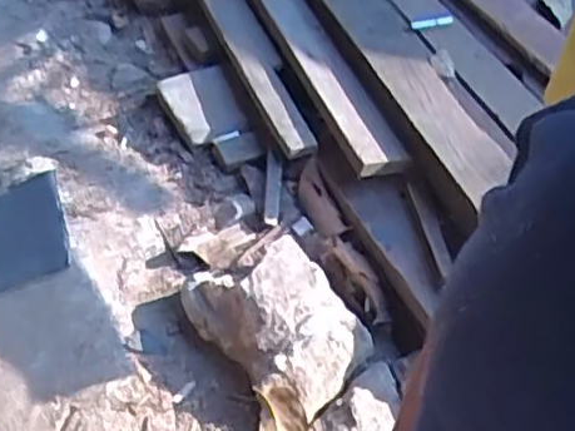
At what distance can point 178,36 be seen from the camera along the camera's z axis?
965 millimetres

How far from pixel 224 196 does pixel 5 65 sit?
1.311 ft

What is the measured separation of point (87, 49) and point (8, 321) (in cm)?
40.5

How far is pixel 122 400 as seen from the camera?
27.82 inches

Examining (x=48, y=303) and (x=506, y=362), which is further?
(x=48, y=303)

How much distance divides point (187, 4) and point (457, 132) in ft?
1.36

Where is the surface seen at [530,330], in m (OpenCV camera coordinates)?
(0.065, 0.031, 0.210)

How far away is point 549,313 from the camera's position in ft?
0.68

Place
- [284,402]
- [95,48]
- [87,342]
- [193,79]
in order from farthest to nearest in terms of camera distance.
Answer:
[95,48], [193,79], [87,342], [284,402]

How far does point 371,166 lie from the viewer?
758 mm

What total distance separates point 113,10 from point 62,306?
46.3cm

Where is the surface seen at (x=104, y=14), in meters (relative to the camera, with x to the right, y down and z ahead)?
(-0.247, -0.271, 1.044)

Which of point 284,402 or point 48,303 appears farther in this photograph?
point 48,303

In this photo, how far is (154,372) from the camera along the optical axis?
0.72 metres

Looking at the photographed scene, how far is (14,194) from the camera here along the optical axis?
0.86 meters

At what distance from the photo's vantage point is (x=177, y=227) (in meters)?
0.82

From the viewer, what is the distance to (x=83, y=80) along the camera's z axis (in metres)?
0.99

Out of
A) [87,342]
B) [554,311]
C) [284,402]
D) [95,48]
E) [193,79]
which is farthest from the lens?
[95,48]

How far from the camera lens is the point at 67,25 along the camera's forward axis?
1.04 metres

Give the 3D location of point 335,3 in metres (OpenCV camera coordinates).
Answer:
(0.055, -0.247, 0.906)

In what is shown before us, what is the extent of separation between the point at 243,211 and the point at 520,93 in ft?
1.06

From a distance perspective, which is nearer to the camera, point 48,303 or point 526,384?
point 526,384

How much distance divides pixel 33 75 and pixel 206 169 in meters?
0.30
